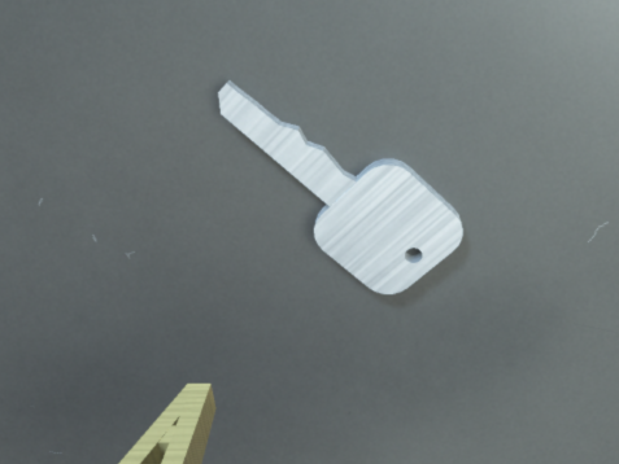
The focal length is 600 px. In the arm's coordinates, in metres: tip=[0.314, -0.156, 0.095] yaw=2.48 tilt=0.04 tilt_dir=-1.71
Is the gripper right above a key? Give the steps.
Key: pixel (357, 205)
Going straight down, the gripper lands at: (434, 280)
Gap right in the image ≈ -0.017 m
Gap up in the image ≈ 0.021 m
Image right, in the arm's axes = (cos(yaw), sin(yaw)) = (cos(2.48), sin(2.48)) = (-0.789, 0.614)
Image up, in the arm's axes = (-sin(yaw), cos(yaw)) = (-0.614, -0.789)
Move = gap right × image right + gap up × image up = -0.017 × (-0.789, 0.614) + 0.021 × (-0.614, -0.789) = (0.001, -0.027) m
Goal = tip + move = (0.314, -0.156) + (0.001, -0.027) = (0.315, -0.183) m
Distance to move = √(0.001² + (-0.027)²) = 0.027 m
Lined up (within 0.02 m)? 0.027 ≥ 0.02, so no
